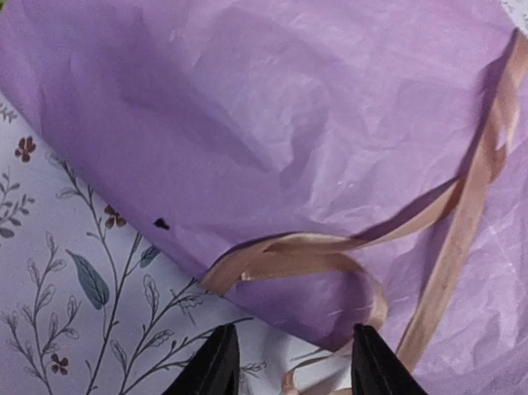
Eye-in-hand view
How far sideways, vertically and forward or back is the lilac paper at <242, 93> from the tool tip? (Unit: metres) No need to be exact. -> 0.02 m left / 0.06 m up / 0.06 m forward
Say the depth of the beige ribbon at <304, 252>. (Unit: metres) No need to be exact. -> 0.12 m
